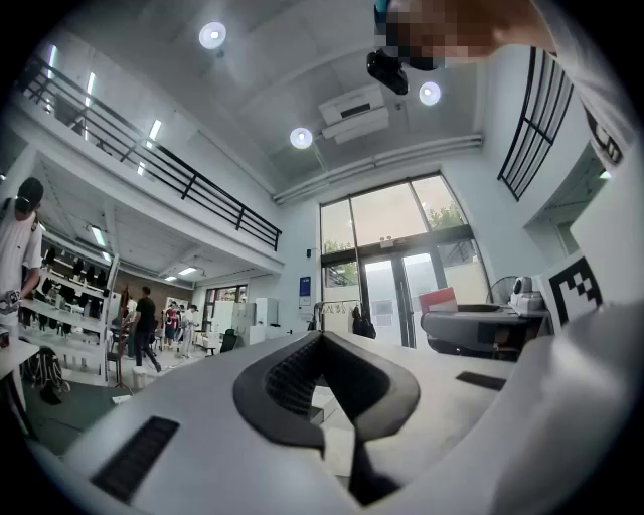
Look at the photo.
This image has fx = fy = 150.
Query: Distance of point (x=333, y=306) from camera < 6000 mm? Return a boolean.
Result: True
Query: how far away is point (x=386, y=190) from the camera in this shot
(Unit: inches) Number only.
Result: 149.7
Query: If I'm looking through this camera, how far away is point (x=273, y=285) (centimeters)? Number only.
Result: 395.2
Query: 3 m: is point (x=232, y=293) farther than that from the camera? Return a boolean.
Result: True
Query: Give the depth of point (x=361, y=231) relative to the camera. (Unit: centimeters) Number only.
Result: 368.1
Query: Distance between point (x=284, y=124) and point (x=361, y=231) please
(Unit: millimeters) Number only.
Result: 3586
